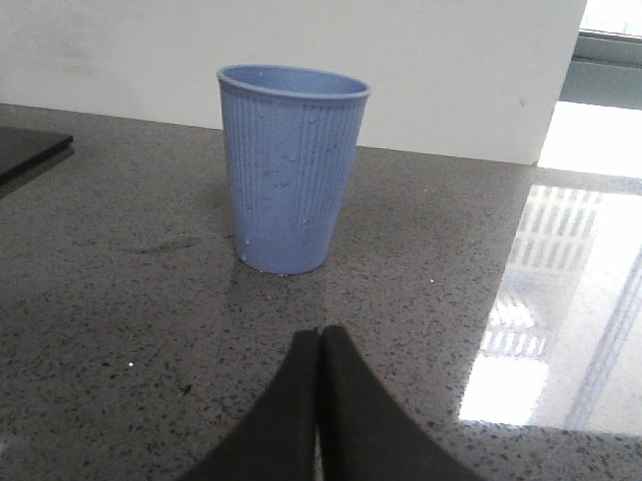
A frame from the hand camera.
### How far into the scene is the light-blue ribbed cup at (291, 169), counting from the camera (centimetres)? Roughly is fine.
It's 25 centimetres away.

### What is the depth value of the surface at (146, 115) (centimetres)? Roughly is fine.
Its depth is about 54 centimetres.

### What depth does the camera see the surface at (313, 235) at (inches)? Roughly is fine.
Close to 11 inches.

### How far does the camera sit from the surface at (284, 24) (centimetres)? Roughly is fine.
Around 50 centimetres.

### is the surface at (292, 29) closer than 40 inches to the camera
Yep.

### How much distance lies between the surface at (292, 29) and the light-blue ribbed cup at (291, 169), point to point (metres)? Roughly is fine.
Close to 0.30 metres.

